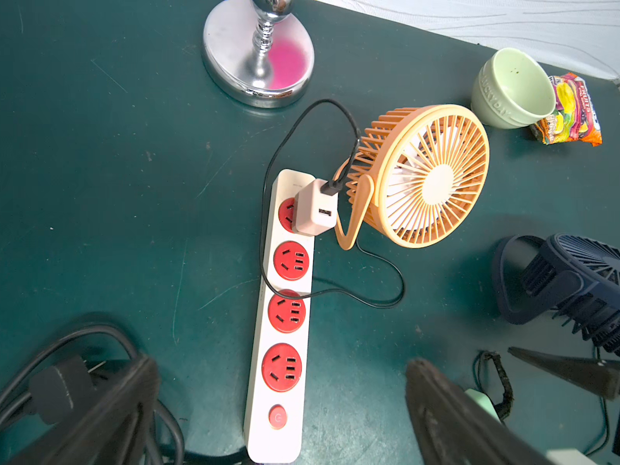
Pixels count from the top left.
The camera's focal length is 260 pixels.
[request] In terms of distance to the camera, which is greater: the surface at (x=109, y=142) or the surface at (x=70, y=286)?
[reply] the surface at (x=109, y=142)
[request] what is distance between the surface at (x=70, y=286) and the surface at (x=295, y=187)
Measure in centimetres.
[reply] about 22.3 centimetres
[request] Along the viewing direction, how far away is the surface at (x=487, y=159)? Measure in centimetres.
[reply] about 27.1 centimetres
[request] How far off is the surface at (x=519, y=24) from whoever took this picture? Measure in centimetres.
[reply] about 50.5 centimetres
[request] Which is closer to the camera if you compare the surface at (x=399, y=121) and the surface at (x=287, y=154)?
[reply] the surface at (x=399, y=121)
